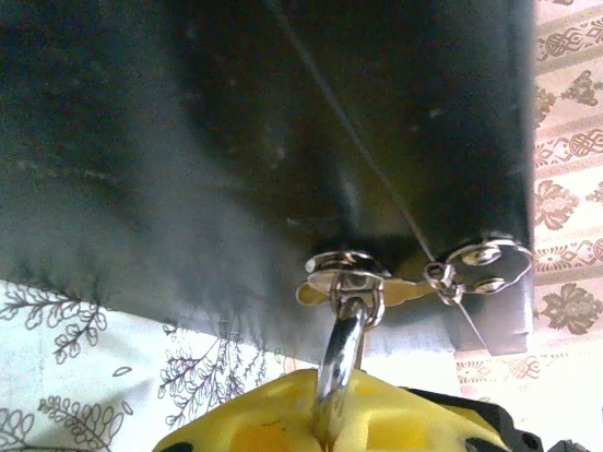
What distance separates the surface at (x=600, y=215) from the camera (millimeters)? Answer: 533 mm
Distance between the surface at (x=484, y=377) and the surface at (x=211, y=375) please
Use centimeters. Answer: 56.5 cm
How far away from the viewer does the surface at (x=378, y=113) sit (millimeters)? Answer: 44 mm
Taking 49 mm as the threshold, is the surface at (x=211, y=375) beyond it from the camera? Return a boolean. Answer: true
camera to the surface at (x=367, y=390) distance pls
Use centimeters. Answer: 7.9 cm
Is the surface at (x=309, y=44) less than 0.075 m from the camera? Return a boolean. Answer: true
